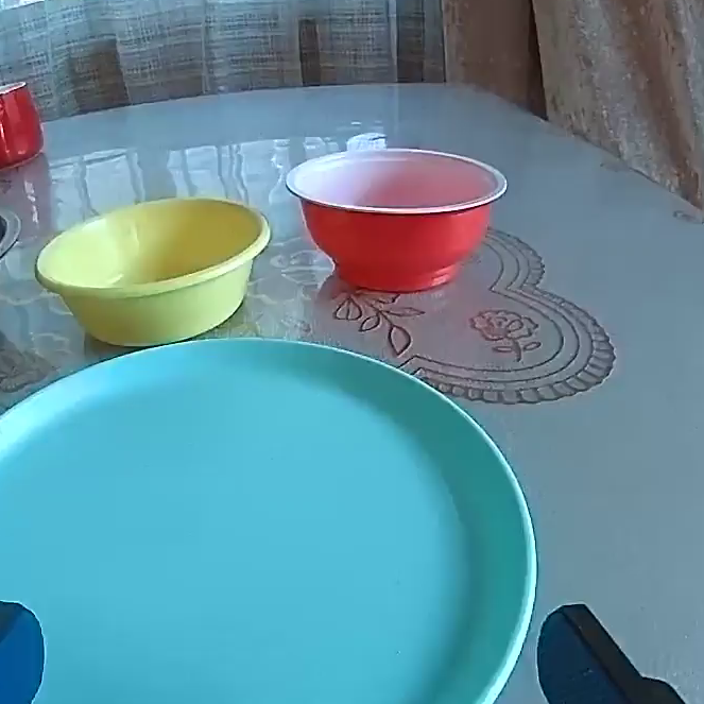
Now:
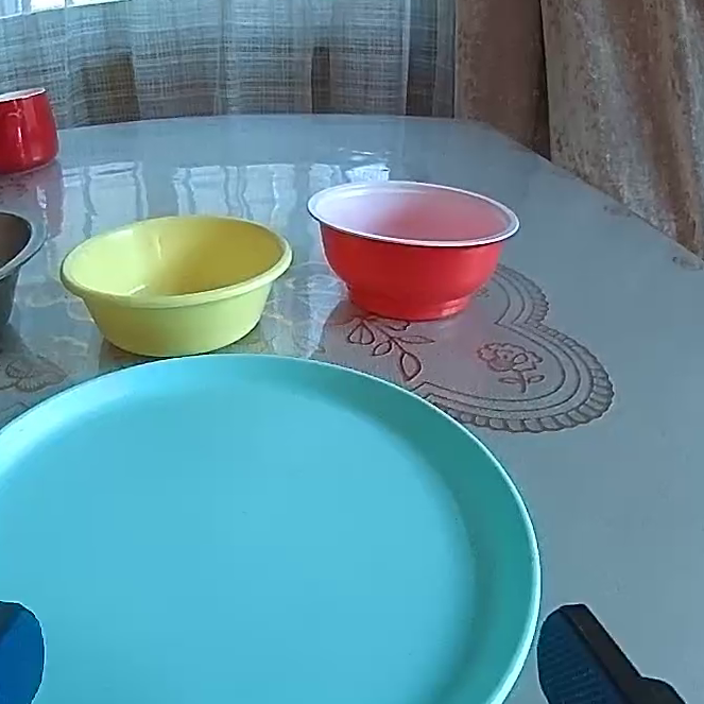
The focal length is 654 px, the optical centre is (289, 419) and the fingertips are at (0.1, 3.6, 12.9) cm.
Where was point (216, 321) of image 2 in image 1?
[196, 305]
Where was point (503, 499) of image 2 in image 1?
[497, 479]
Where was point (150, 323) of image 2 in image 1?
[129, 313]
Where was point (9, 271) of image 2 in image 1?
out of view
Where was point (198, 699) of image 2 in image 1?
out of view
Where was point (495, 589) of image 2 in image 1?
[488, 577]
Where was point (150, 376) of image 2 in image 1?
[129, 368]
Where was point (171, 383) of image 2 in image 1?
[150, 374]
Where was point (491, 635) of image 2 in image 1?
[483, 627]
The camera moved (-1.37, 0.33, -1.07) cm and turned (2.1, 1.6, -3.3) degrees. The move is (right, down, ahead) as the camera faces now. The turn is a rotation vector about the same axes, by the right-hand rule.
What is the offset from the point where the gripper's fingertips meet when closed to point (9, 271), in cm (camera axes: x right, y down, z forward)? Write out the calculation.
Match in image 1: out of view, so can't triangulate
Depth ≈ 28.2 cm
Right of the camera ≈ -13.2 cm
Down from the camera ≈ -7.0 cm
Offset = (right, down, depth) − fingertips = (-13.2, -7.0, 28.2) − (0.1, 3.6, 12.9) = (-13.3, -10.6, 15.3) cm
Would the fingertips close on that exact spot? no
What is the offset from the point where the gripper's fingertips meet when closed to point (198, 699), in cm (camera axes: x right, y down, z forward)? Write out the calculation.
Match in image 1: out of view, so can't triangulate
Depth ≈ 16.7 cm
Right of the camera ≈ -2.5 cm
Down from the camera ≈ 7.7 cm
Offset = (right, down, depth) − fingertips = (-2.5, 7.7, 16.7) − (0.1, 3.6, 12.9) = (-2.6, 4.1, 3.8) cm
Would the fingertips close on that exact spot? no
